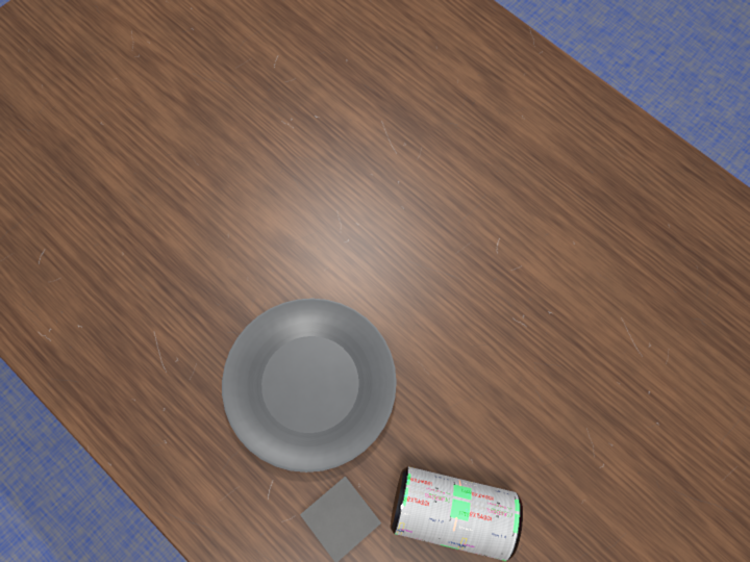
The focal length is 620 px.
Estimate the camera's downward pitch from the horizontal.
Around 71 degrees
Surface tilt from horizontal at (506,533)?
Around 13 degrees
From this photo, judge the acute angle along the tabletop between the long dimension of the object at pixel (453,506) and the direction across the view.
Around 13 degrees
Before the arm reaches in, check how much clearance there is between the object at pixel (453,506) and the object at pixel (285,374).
Around 42 mm
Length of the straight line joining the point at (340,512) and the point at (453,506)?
Around 125 mm
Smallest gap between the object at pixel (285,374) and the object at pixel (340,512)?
Around 16 mm
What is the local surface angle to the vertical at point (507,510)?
Around 65 degrees
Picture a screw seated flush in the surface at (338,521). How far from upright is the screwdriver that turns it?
Around 0 degrees
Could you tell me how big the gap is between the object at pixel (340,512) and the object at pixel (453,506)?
Around 12 mm
